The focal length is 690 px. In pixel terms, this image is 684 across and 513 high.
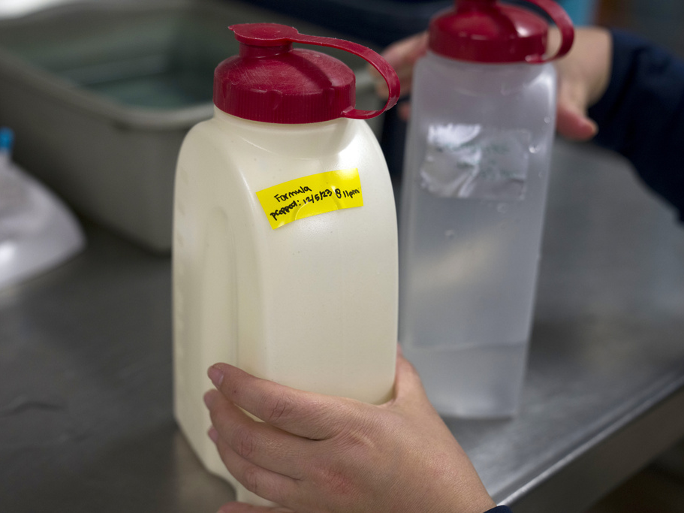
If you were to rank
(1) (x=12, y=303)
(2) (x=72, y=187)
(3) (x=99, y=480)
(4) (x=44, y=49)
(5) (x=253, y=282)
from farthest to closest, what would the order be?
(4) (x=44, y=49) > (2) (x=72, y=187) > (1) (x=12, y=303) > (3) (x=99, y=480) > (5) (x=253, y=282)

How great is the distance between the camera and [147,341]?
85 centimetres

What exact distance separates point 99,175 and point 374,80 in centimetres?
44

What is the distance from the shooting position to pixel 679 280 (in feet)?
3.47

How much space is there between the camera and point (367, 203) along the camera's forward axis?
1.70 ft

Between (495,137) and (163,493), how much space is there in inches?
17.8

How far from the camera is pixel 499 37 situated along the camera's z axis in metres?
0.62

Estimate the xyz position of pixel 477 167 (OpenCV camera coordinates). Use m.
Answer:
(0.13, -0.08, 0.65)

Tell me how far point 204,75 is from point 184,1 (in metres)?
0.18

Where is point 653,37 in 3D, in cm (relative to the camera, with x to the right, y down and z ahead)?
(173, -122, 388)

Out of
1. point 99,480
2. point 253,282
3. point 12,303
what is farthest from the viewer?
point 12,303

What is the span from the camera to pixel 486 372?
0.75 meters

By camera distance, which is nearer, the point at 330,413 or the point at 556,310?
the point at 330,413

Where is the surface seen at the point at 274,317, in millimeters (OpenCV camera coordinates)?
(-49, 44, 505)

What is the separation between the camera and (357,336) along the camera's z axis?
543 millimetres

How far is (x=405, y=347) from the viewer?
0.75 m

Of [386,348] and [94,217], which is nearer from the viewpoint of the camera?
[386,348]

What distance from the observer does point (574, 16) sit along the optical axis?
152 centimetres

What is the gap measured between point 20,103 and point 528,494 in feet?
3.06

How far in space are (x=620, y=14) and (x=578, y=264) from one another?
353 centimetres

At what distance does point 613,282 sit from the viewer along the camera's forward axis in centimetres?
104

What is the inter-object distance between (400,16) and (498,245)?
666 millimetres

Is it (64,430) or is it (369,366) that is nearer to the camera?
(369,366)
